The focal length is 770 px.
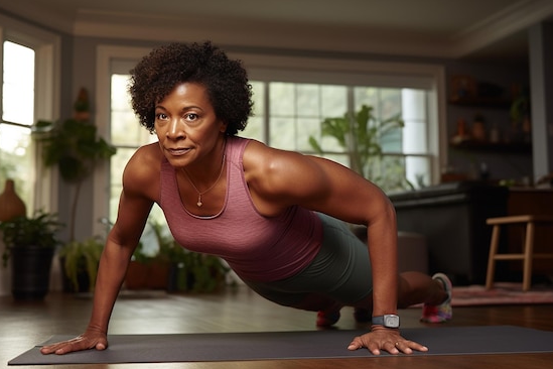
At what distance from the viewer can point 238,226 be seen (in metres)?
2.08

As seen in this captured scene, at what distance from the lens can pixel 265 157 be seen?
202cm

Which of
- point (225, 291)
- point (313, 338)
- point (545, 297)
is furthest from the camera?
point (225, 291)

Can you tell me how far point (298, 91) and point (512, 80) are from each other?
2699 millimetres

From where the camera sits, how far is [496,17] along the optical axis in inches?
320

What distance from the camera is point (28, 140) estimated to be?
7.47m

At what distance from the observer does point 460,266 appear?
6093 millimetres

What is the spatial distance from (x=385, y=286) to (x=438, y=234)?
175 inches

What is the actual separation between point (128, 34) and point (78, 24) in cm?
53

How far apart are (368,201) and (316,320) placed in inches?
46.4

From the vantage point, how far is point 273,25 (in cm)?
845

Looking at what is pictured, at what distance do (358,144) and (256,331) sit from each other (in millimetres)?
5960

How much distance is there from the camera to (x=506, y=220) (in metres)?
5.31

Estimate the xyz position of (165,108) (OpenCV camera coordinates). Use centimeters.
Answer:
(-28, -19, 194)

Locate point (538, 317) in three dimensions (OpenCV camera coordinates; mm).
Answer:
(1176, 595, 3440)

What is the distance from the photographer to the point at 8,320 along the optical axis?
368 cm

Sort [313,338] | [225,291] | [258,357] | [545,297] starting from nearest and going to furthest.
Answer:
[258,357]
[313,338]
[545,297]
[225,291]

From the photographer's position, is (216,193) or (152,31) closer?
(216,193)

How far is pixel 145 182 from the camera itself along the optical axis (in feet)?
7.08

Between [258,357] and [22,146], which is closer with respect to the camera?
[258,357]

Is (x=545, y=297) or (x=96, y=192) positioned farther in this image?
(x=96, y=192)

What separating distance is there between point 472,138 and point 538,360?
7238mm

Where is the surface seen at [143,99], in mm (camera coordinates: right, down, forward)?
(-351, -225, 2041)
